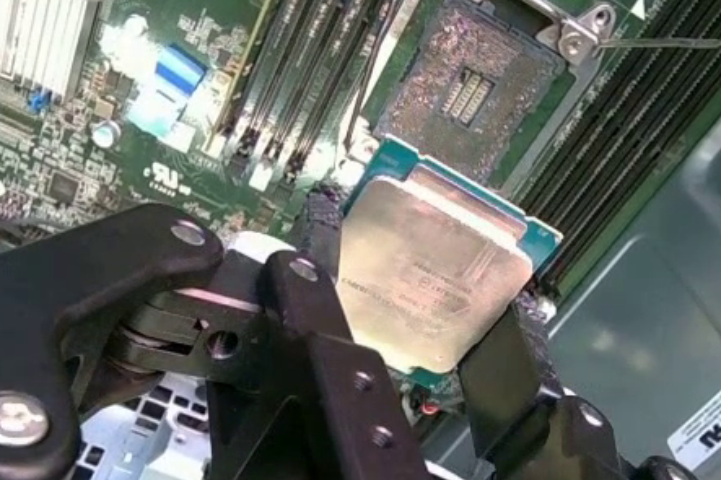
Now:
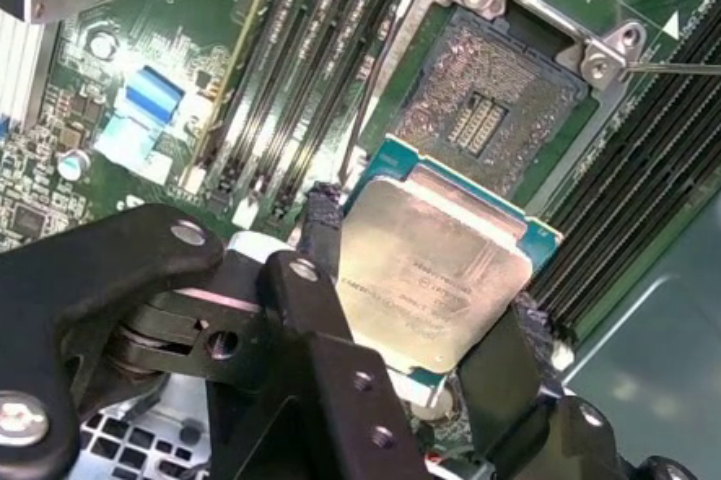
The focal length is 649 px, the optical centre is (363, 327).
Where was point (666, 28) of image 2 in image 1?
[633, 10]
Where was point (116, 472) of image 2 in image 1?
[139, 422]
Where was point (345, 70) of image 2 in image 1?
[350, 48]
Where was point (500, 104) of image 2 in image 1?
[488, 79]
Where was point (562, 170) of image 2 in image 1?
[543, 138]
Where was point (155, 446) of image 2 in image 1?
[173, 401]
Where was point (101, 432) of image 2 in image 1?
hidden
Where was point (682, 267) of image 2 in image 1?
[653, 227]
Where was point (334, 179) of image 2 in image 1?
[340, 147]
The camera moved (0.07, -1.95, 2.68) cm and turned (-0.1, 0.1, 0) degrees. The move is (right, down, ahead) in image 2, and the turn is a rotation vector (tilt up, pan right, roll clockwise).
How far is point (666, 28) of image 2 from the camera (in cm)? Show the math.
In image 1: (633, 10)
Lens distortion: small
With the camera's turn undone = (633, 10) rotated by (0.1, -0.1, 0) degrees = (632, 9)
Disparity in x = 632 - 666 = -34 px
Pixels from centre = 632 - 363 = 269 px
Depth = (focal length × move right - pixels from centre × move ahead) / disparity = (649 × 0.07 - 269 × 2.68) / (-34) = (45.43 - 720.92) / (-34) = -675.49 / (-34) = 19.9 cm
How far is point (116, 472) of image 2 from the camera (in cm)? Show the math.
In image 1: (139, 422)
Lens distortion: small
With the camera's turn undone = (139, 422) rotated by (0.1, -0.1, 0) degrees = (138, 421)
Disparity in y = 421 - 472 = -51 px
Pixels from centre = 421 - 327 = 94 px
Depth = (focal length × move down - pixels from centre × move ahead) / disparity = (649 × (-1.95) - 94 × 2.68) / (-51) = (-1265.55 - 251.92) / (-51) = -1517.47 / (-51) = 29.8 cm
